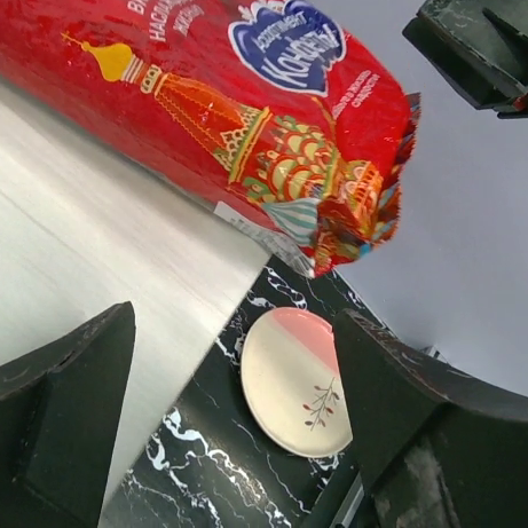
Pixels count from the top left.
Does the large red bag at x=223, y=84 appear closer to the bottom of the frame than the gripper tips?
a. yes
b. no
b. no

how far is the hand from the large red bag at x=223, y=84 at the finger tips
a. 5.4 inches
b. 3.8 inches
b. 3.8 inches

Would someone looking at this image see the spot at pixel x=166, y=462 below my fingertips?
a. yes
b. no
a. yes

